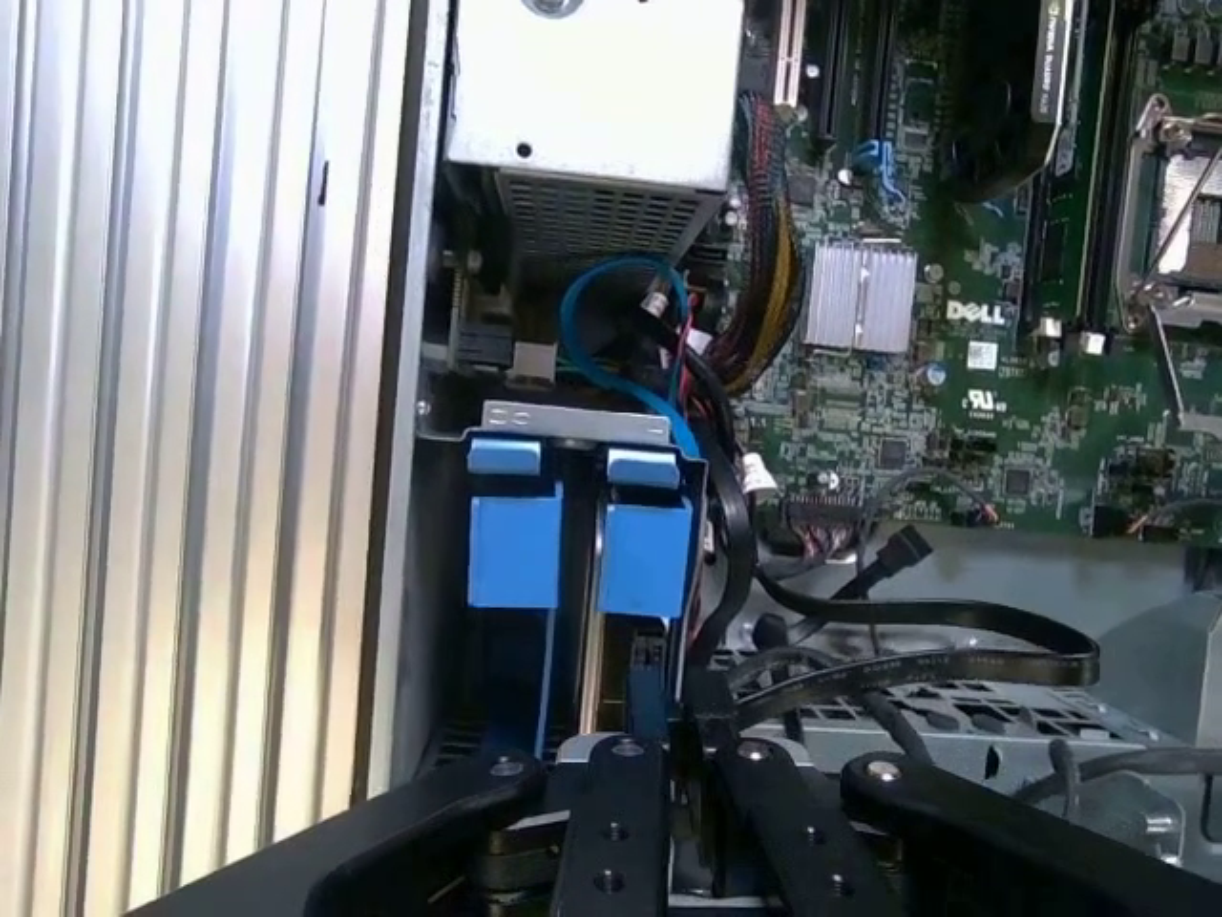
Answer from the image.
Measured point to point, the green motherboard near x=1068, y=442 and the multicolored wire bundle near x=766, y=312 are 18cm apart.
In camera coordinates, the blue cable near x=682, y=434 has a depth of 22cm.
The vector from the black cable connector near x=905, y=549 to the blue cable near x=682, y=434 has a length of 13cm.
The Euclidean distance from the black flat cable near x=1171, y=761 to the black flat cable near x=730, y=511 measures 15cm.
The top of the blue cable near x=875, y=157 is 4cm above the table.
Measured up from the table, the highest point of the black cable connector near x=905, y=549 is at 5cm.
